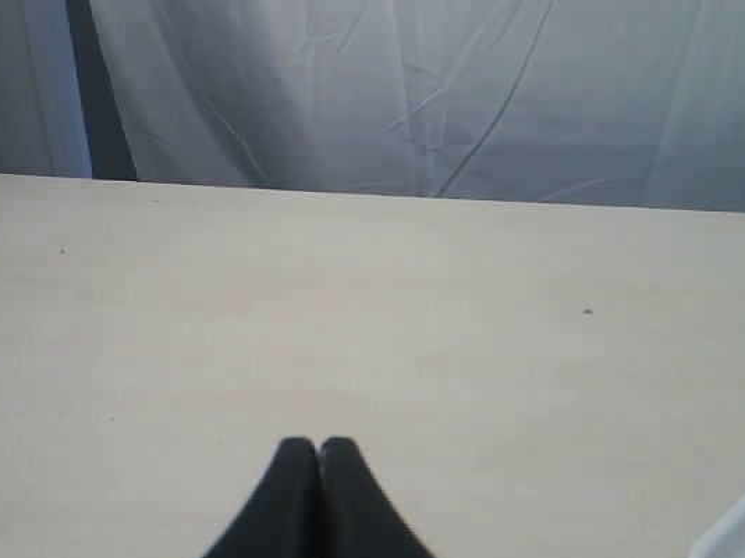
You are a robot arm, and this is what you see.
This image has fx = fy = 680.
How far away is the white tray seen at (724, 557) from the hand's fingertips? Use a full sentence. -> Measured at the fingertips, my distance to the white tray seen at (724, 557) is 28.9 centimeters.
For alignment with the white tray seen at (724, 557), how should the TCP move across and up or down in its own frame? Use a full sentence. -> Aligning the claw with the white tray seen at (724, 557) in the gripper's own frame takes 18.9 centimeters to the right and 15.1 centimeters down.
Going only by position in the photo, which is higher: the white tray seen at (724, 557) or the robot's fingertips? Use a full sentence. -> In the photo, the robot's fingertips appear higher than the white tray seen at (724, 557).
